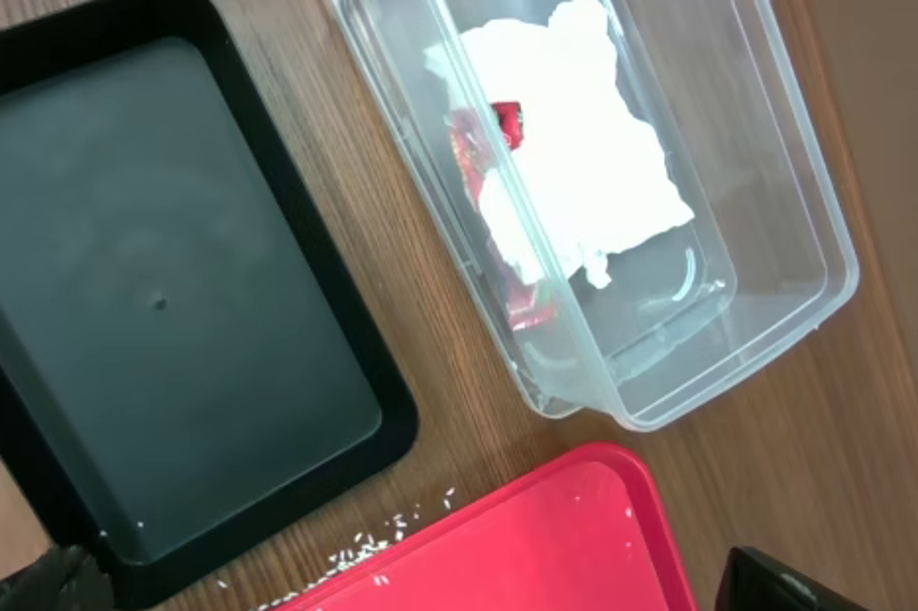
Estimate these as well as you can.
How far past the fingertips, in the pointing direction, is the black tray seen at <56, 166>? No need to be exact. Spell it out.
Answer: twenty-seven centimetres
Relative to the gripper, how far over to the left or right is the black tray seen at <56, 166>? No need to be exact. Spell it out.
Answer: left by nineteen centimetres
